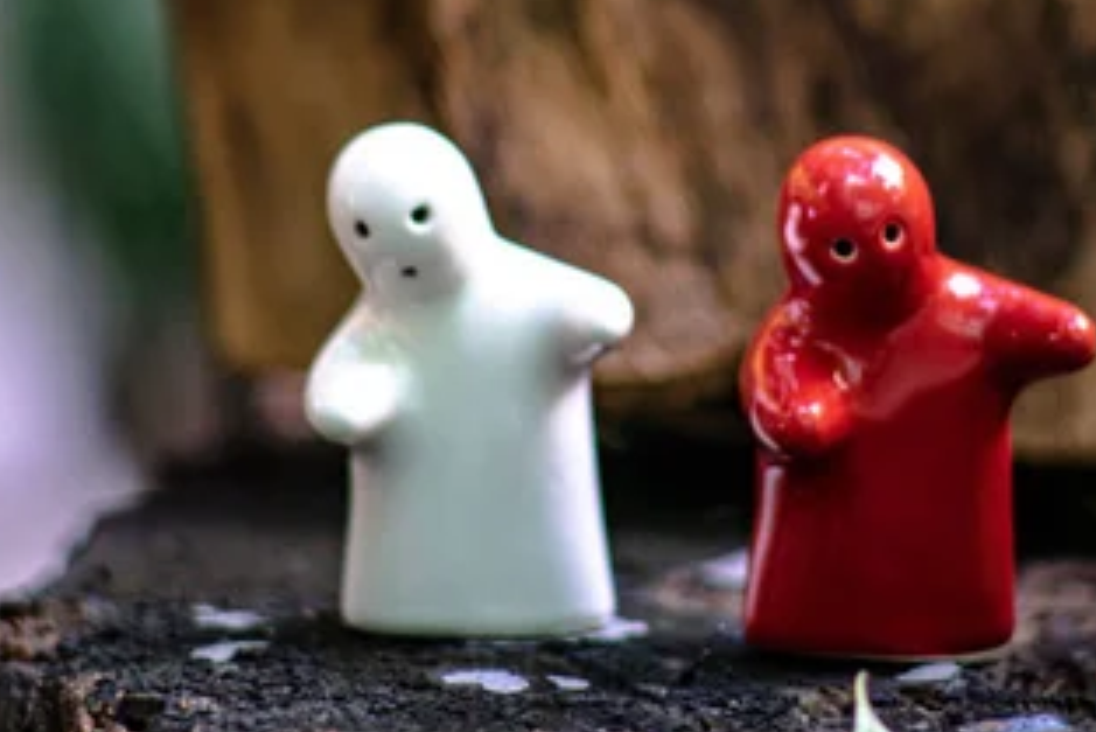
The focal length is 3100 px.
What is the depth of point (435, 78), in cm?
64.5
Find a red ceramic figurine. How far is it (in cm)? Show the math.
Pixel: (887, 422)
Endpoints: (884, 656), (891, 148)
Size in the image = √((891 - 884)² + (656 - 148)²) = 508 px
Physical size ≈ 8.1 cm
Depth = focal length · physical size / size in the image = 3100 · 8.1 / 508 = 49.4 cm
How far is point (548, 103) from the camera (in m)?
0.640
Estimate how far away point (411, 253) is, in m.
0.510
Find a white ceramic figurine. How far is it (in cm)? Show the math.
Pixel: (460, 408)
Endpoints: (411, 124), (502, 635)
Size in the image = √((502 - 411)² + (635 - 124)²) = 519 px
Physical size ≈ 8.6 cm
Depth = focal length · physical size / size in the image = 3100 · 8.6 / 519 = 51.4 cm
